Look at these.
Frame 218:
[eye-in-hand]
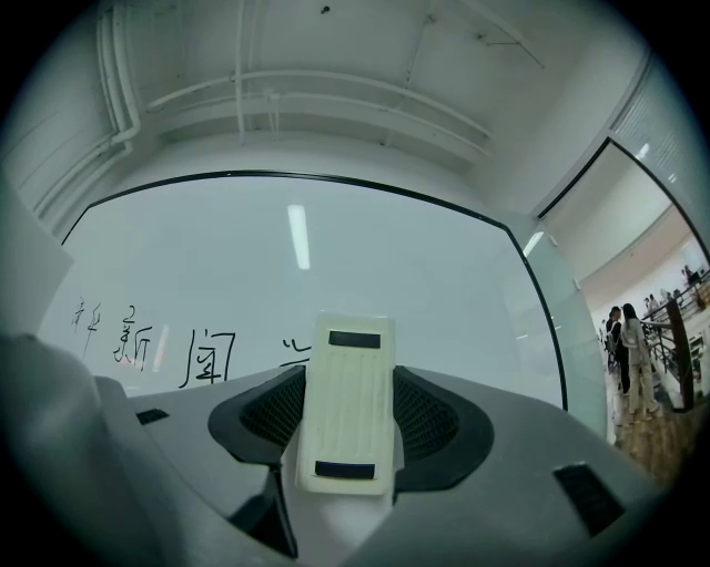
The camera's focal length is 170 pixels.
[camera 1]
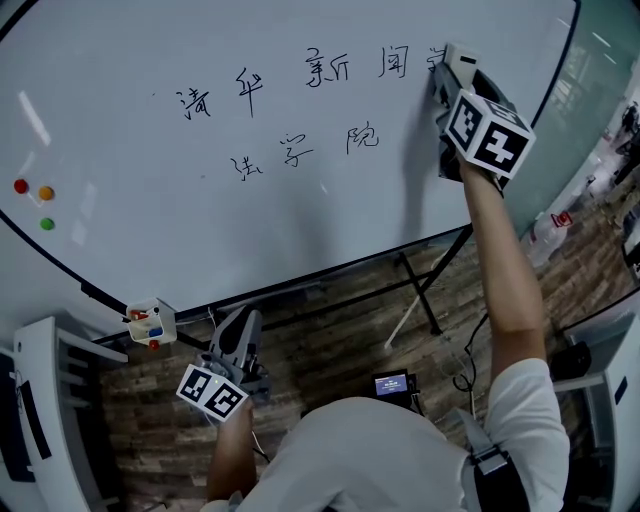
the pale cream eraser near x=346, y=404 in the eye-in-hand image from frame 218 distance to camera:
9.1 centimetres
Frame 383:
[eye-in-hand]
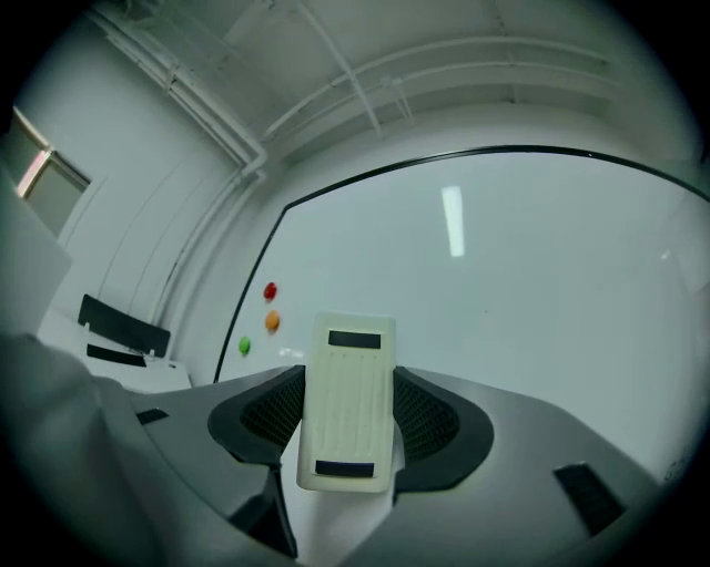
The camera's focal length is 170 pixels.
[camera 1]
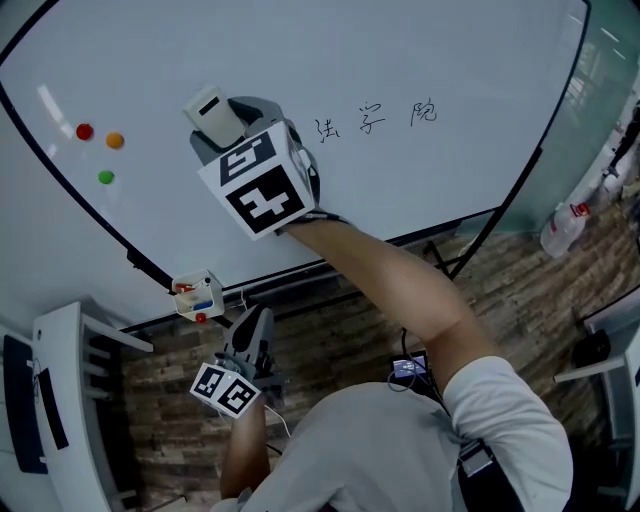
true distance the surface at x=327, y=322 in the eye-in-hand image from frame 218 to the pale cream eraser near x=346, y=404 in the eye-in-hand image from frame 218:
5.4 centimetres
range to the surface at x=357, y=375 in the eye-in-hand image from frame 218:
9.9 centimetres
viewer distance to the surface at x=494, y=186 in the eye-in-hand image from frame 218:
127.2 centimetres
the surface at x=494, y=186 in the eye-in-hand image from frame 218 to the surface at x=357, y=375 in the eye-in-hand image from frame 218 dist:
214.0 centimetres
